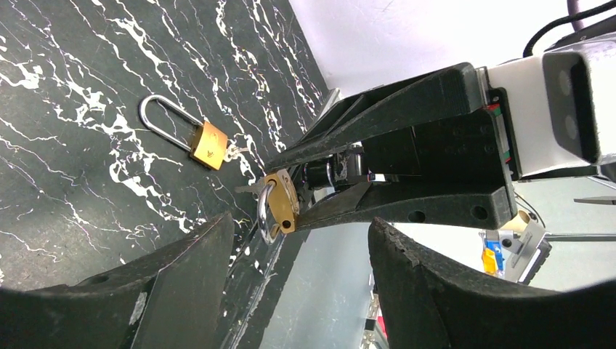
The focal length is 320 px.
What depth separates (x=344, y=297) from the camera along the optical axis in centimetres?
75.7

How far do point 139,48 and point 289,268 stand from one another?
1.370 ft

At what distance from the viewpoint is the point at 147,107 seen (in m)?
0.37

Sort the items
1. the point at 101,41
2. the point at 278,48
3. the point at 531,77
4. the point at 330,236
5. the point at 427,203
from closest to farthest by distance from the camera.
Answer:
the point at 531,77 → the point at 427,203 → the point at 101,41 → the point at 278,48 → the point at 330,236

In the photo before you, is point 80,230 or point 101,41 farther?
point 101,41

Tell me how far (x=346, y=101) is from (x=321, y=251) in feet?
1.68

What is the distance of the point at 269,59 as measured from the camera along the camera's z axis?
58.9 centimetres

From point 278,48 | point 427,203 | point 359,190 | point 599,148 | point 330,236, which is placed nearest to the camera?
point 599,148

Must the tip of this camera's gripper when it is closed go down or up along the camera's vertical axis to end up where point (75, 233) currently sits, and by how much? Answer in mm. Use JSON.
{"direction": "down", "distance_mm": 35}

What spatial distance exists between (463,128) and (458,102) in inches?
0.89

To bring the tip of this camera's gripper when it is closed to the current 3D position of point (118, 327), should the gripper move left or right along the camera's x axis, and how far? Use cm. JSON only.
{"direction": "left", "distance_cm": 3.2}

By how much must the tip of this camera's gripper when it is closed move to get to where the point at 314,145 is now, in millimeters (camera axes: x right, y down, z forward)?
(9, -37, 35)

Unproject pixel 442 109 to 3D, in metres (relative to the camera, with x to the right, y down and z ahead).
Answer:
(0.068, -0.033, 0.153)

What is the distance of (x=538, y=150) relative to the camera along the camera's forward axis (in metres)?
0.15

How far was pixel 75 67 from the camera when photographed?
310 millimetres

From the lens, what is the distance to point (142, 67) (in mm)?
370

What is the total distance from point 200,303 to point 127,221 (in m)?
0.29

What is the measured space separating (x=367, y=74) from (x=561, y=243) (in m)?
2.46

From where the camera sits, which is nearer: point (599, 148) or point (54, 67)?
point (599, 148)

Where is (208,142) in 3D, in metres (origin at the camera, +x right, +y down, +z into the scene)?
(-0.127, -0.048, 0.423)

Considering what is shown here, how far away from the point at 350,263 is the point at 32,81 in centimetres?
70.8

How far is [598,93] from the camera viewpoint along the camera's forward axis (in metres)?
0.11

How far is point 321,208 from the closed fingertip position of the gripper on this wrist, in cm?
6.2

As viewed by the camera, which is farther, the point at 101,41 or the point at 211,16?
the point at 211,16

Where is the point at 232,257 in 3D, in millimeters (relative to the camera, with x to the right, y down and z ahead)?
(-102, 117, 463)

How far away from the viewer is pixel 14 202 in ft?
0.86

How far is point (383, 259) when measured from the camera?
109 millimetres
